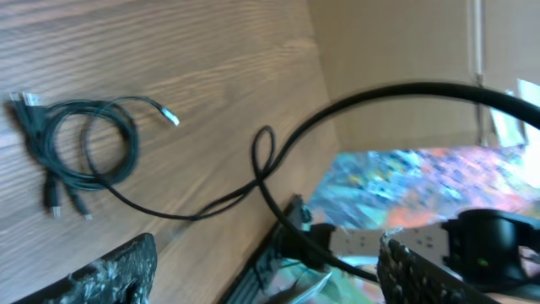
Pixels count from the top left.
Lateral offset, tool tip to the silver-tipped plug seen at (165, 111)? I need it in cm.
Seen from the wrist camera, the silver-tipped plug seen at (165, 111) is offset from the fingertips by 15.4 cm to the left.
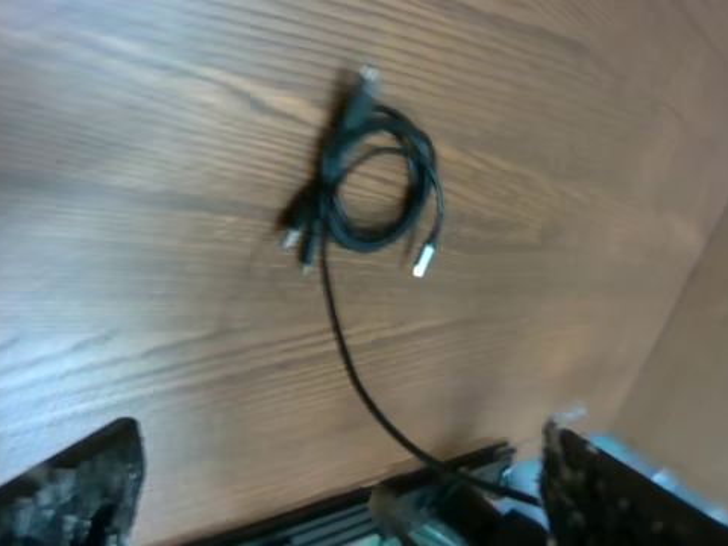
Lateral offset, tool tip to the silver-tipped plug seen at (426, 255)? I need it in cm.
Seen from the wrist camera, the silver-tipped plug seen at (426, 255) is offset from the fingertips by 6.9 cm to the right.
